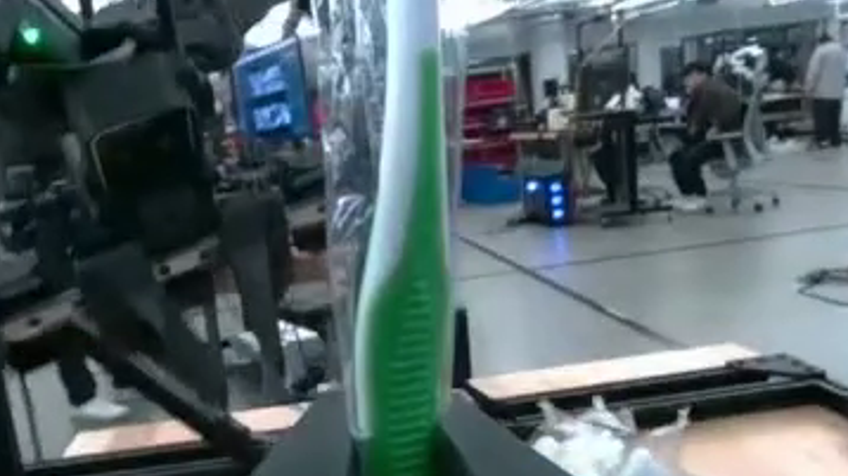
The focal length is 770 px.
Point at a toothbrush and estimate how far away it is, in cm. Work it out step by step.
Location: (403, 330)
Edges: (358, 302), (451, 304)
Size in pixels = √((451 - 358)² + (304 - 302)²) = 93 px
Real size ≈ 1.1 cm
Distance from the camera = focal length × real size / size in pixels = 770 × 1.1 / 93 = 9.1 cm
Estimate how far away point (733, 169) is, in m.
5.698
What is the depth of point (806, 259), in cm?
448.8
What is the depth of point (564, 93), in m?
5.837
